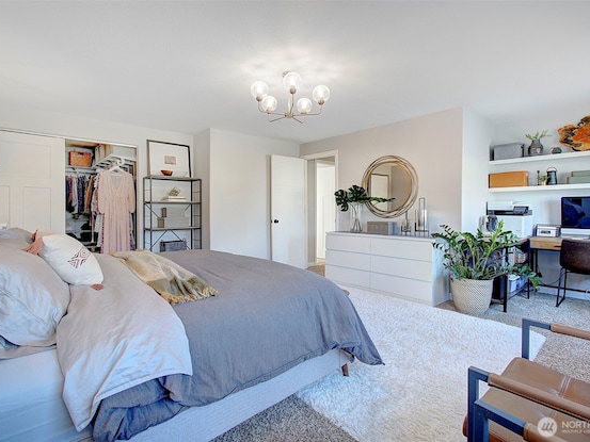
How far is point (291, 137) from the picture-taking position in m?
5.21

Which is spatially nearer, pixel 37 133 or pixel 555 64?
pixel 555 64

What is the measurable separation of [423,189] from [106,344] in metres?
3.86

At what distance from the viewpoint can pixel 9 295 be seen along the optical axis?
105 centimetres

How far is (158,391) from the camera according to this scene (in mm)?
1125

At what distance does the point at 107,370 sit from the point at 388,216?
396 cm

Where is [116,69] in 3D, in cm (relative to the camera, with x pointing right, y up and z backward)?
(-151, 129, -258)

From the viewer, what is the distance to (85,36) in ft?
6.85

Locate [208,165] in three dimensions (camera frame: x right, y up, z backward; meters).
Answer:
(-1.28, 0.82, -4.52)

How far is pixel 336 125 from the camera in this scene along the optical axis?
4.36 metres

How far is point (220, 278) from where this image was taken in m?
1.88

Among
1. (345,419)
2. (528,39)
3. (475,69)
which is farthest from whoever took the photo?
(475,69)

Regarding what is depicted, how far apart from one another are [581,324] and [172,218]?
4.84 m

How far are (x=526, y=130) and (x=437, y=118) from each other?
1.32m

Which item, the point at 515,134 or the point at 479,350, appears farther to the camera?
the point at 515,134

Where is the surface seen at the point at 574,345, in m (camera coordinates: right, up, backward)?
(2.26, -1.01, -2.49)

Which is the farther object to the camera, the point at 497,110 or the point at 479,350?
the point at 497,110

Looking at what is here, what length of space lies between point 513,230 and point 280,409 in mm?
3605

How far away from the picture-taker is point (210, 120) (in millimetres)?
4107

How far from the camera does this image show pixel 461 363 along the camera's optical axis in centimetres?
216

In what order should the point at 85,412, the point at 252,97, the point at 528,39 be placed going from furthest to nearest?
the point at 252,97 → the point at 528,39 → the point at 85,412

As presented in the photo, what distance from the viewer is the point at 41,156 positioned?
361cm

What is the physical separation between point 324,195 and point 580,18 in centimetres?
516
